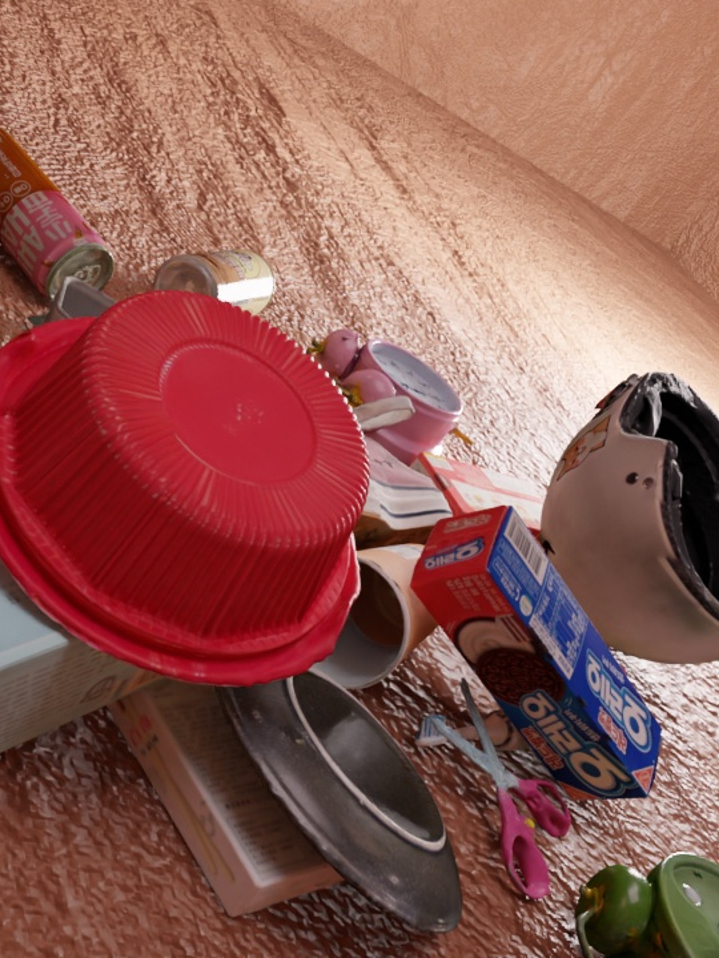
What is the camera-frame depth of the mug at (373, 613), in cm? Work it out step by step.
Edge pixels: (415, 544), (357, 689)
Actual span parallel to the image plane ≈ 9.5 cm
Apparent span = √((415 - 357)² + (689 - 544)²) = 156 px
Focal length ≈ 1220 px
Distance from the camera = focal length · actual span / apparent span = 1220 · 9.5 / 156 = 74.3 cm
